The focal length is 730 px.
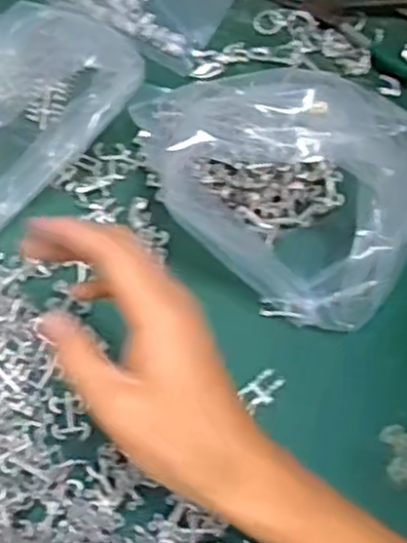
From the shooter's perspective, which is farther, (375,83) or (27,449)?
(375,83)

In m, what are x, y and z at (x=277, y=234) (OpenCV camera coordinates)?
(0.047, -0.024, 0.479)

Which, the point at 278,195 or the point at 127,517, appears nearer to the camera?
the point at 127,517

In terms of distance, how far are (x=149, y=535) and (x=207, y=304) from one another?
14.7cm

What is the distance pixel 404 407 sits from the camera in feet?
1.46

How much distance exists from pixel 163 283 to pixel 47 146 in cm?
19.8

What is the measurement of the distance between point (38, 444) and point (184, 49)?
0.31m

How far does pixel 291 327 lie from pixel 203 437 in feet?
0.62

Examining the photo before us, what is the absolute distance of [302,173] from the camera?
0.49m

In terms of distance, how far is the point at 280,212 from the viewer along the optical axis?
483 mm

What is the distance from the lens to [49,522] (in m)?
0.38

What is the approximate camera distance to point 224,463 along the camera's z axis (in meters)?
0.29

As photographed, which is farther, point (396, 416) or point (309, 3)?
point (309, 3)

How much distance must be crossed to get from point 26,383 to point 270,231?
179 mm

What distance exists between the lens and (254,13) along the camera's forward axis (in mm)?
589

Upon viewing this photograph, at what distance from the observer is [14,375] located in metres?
0.42

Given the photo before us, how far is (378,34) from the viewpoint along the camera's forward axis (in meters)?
0.58

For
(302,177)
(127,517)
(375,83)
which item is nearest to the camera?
(127,517)

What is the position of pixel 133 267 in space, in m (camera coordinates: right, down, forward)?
(-0.028, -0.002, 0.298)

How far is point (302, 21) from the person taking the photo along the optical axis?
1.885 ft

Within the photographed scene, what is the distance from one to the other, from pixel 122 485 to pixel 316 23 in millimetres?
379

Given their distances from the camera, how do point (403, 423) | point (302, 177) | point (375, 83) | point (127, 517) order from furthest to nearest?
point (375, 83) → point (302, 177) → point (403, 423) → point (127, 517)

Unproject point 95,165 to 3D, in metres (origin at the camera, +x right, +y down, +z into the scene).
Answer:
(-0.074, -0.073, 0.500)
